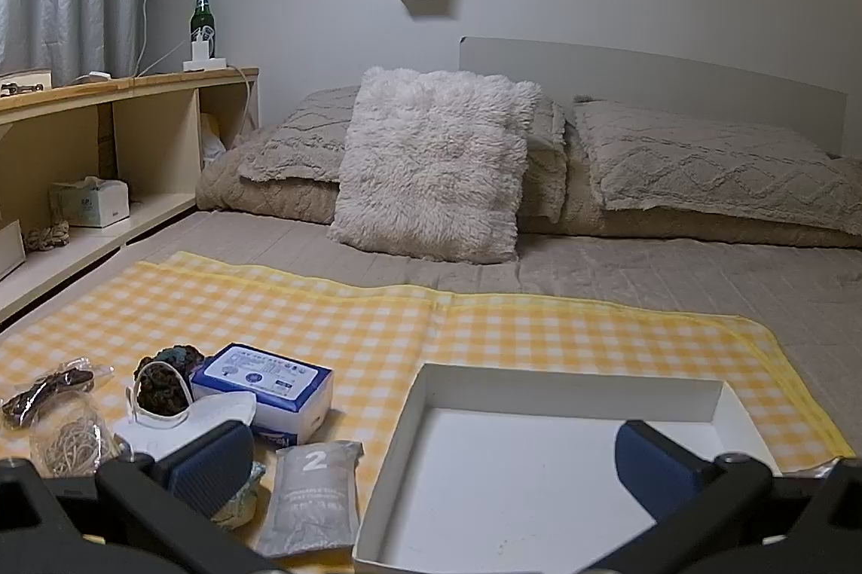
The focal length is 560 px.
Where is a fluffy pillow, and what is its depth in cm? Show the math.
Pixel: (432, 165)
Edge pixels: (345, 149), (522, 177)
Size in the image = sqrt((522 - 345)^2 + (177 - 149)^2) = 179 px
Physical size ≈ 34.4 cm
Depth = focal length * physical size / size in the image = 560 * 34.4 / 179 = 107.6 cm
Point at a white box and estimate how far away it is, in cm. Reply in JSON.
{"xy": [1, 250], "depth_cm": 69.1}
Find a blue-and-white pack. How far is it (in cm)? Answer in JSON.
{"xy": [290, 389], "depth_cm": 49.9}
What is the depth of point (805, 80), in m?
1.286
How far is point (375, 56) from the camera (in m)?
1.397
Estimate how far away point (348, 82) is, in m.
1.433
